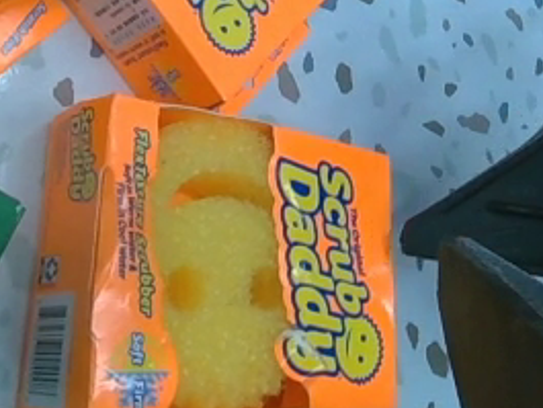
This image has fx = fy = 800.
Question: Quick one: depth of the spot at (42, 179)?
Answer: 11.0 inches.

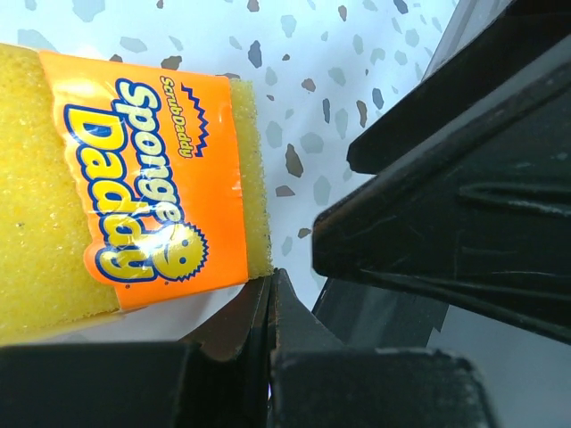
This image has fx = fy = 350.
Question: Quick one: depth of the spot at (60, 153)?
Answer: 3.5 inches.

